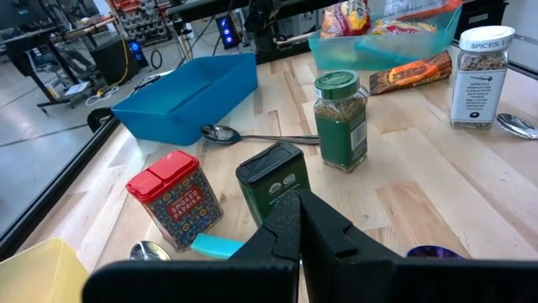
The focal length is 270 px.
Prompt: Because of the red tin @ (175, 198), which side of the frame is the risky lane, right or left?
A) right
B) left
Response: B

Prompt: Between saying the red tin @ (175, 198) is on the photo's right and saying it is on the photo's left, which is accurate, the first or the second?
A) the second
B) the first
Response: A

